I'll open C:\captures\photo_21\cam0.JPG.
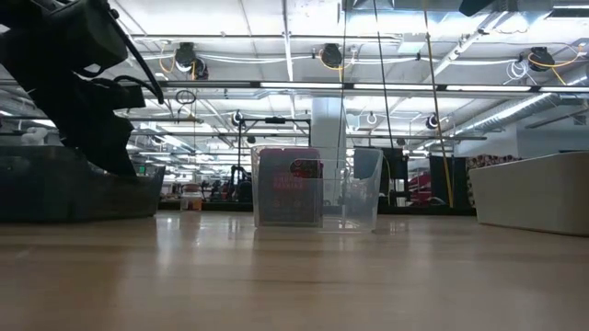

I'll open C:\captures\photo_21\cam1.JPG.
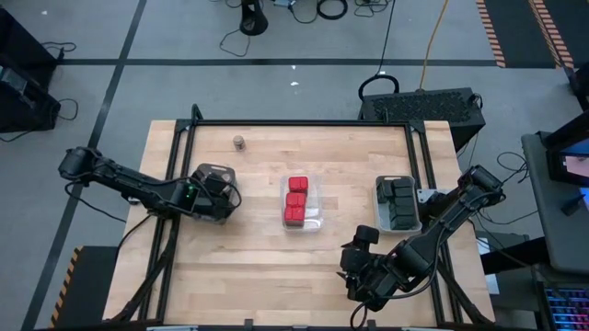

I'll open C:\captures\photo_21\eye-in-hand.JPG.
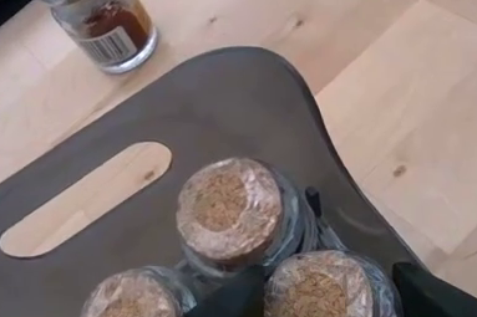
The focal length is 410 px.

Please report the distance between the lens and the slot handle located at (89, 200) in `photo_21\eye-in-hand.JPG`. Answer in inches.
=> 7.7
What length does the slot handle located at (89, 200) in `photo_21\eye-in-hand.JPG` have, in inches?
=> 3.6
